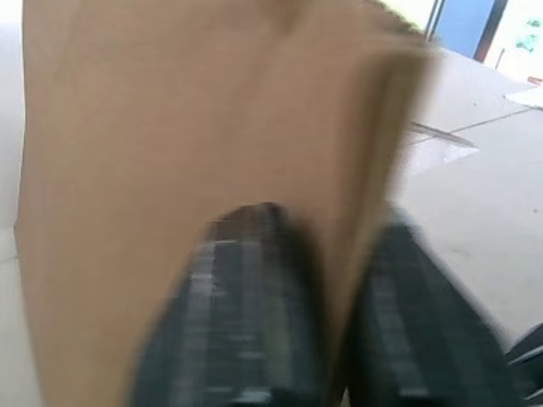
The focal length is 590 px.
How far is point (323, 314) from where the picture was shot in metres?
0.070

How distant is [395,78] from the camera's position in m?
0.064

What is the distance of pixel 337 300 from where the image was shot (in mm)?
69

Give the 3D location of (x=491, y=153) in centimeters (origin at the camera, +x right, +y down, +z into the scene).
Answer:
(16.8, -3.9, 46.1)

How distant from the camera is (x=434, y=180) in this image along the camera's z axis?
1.298ft

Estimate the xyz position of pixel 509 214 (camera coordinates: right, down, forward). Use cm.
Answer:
(14.5, 0.6, 37.1)

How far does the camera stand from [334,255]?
0.070 m

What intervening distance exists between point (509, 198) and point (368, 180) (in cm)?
35.7

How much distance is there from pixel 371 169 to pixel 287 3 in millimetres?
39

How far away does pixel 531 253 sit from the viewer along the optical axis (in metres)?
0.333

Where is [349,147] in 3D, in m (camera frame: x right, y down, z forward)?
(0.009, -0.007, 0.070)

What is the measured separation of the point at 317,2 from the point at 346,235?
37mm

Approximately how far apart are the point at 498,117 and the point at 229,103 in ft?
1.606

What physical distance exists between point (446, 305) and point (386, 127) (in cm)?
2.0

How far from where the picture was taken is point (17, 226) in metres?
0.250

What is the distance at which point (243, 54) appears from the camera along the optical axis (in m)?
0.102

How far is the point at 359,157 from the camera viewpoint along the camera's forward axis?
0.068m

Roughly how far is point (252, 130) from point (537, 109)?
1.848 feet
